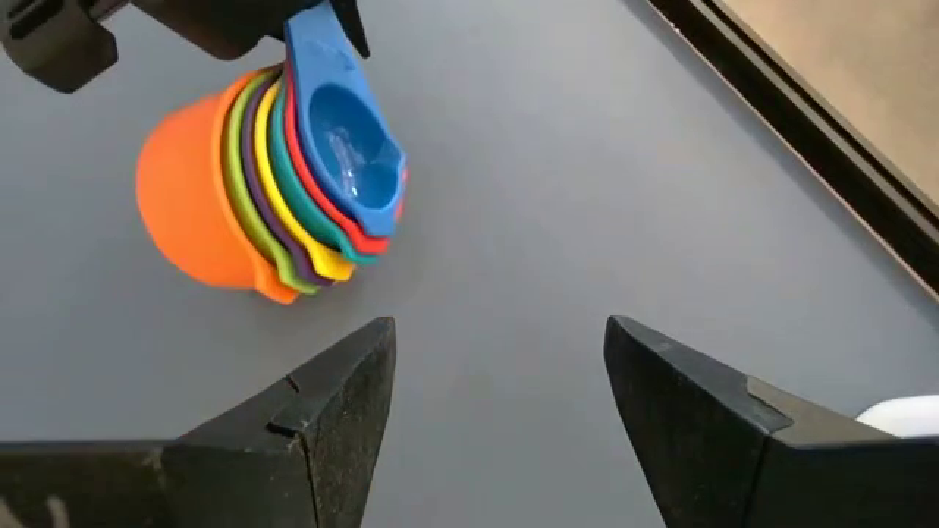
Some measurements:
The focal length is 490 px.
- What translation, sideways and vertical only, points the jaws at the orange cup at (191, 220) in inches? Number only. Count right and down as positive.
= [-3.8, -0.7]
- With 1 in more along my pointing direction, would I still be short of the orange cup at (191, 220)?
= yep
